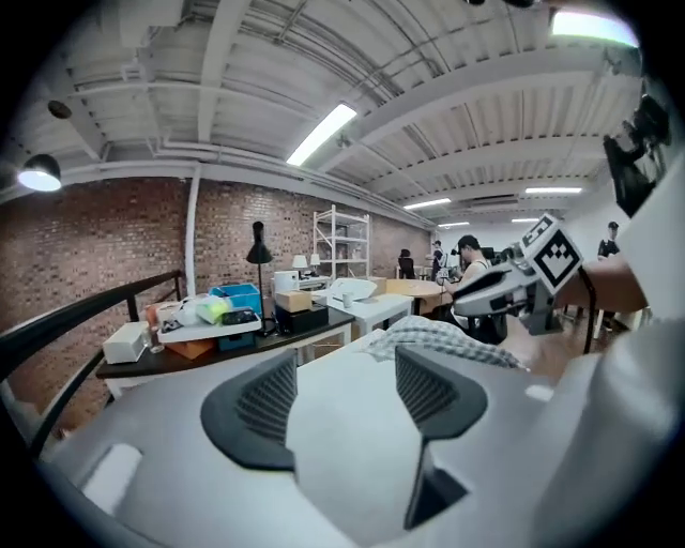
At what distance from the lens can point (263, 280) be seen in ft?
8.49

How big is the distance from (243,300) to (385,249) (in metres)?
4.44

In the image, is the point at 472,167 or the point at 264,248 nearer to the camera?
the point at 264,248

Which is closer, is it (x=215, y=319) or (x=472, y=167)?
(x=215, y=319)

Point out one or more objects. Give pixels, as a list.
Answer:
- pillow (437, 337)
- cluttered dark bench (186, 362)

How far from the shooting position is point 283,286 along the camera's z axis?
47.60 inches

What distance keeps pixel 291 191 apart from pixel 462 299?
324.4 centimetres

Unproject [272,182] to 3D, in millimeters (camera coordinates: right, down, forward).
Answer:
(-1334, -1568, 2542)

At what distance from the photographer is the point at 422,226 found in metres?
5.89

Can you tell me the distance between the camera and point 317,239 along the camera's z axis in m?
3.14

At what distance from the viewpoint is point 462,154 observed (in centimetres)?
208.8

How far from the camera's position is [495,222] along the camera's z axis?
4191 mm

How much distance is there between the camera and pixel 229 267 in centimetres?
221.8

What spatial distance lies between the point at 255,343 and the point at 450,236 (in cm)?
643.6

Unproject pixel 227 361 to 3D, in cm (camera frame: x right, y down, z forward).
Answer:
(-42.3, 32.4, 45.2)

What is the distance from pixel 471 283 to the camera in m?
0.23

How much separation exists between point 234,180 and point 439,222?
6.28 meters

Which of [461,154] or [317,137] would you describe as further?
[461,154]
